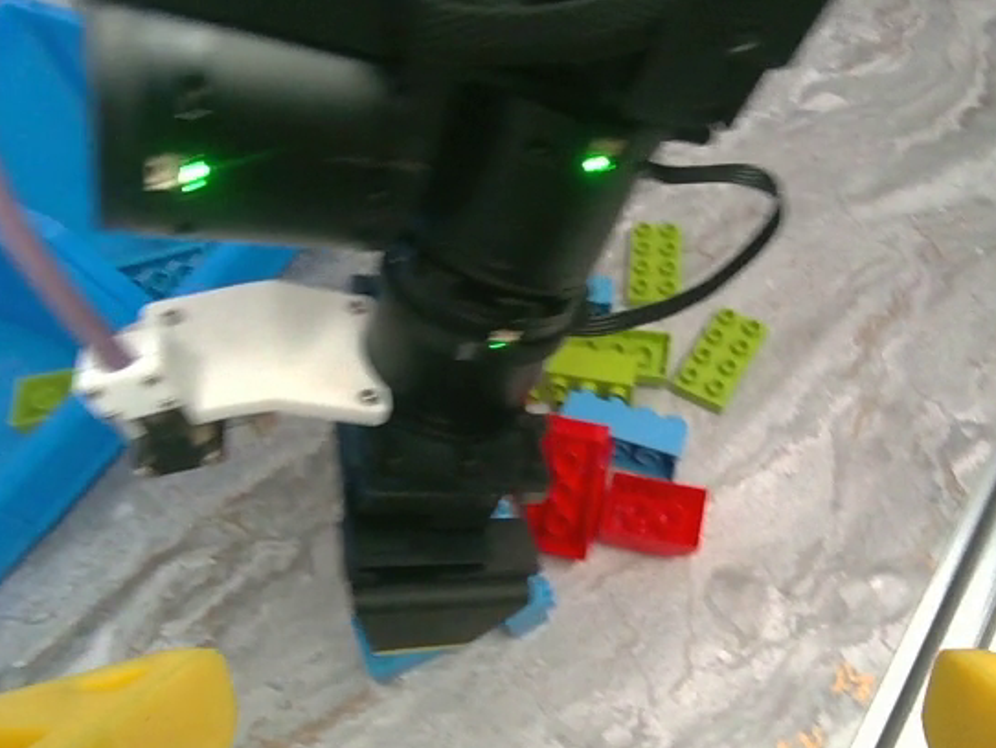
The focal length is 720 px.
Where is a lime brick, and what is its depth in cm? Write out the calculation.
Position in the image: (710, 374)
Endpoints: (692, 343), (743, 372)
Size in pixels = sqrt((743 - 692)^2 + (372 - 343)^2) = 59 px
True size: about 3.4 cm
Depth = focal length * true size / size in pixels = 720 * 3.4 / 59 = 41.5 cm
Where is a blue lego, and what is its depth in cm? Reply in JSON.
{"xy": [649, 438], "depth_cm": 35.9}
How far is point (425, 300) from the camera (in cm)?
18.8
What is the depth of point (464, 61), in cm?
13.9
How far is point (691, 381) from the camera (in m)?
0.398
